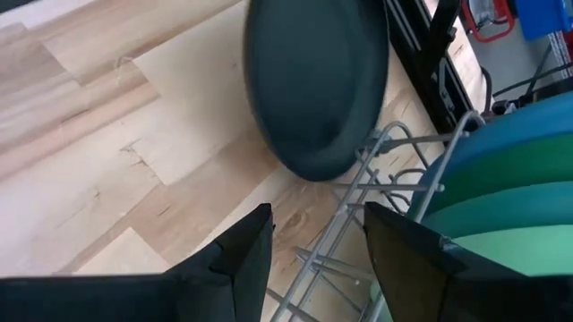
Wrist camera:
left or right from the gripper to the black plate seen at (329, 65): right
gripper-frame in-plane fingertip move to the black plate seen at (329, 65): 3 centimetres right, 5 centimetres up
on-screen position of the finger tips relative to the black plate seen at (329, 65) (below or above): below
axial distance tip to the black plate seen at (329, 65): 19 centimetres
